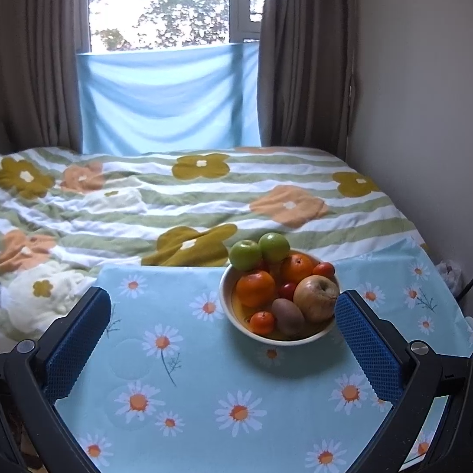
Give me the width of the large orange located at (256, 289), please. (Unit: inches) It measures about 2.4 in.
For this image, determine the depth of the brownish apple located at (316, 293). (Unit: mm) The brownish apple located at (316, 293) sits about 348 mm away.
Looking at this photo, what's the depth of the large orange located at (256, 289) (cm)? 38.4 cm, roughly.
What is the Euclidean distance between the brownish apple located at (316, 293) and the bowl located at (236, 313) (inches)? About 5.0 in.
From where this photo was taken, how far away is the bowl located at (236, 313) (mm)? The camera is 397 mm from the bowl located at (236, 313).
